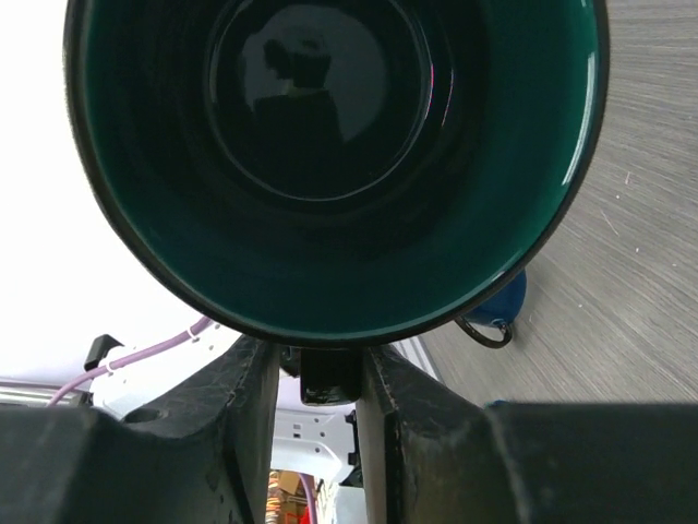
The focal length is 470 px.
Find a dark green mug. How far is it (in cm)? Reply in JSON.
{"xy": [336, 147], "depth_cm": 13.9}
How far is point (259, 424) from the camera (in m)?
0.112
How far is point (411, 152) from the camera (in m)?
0.138
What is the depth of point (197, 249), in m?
0.112
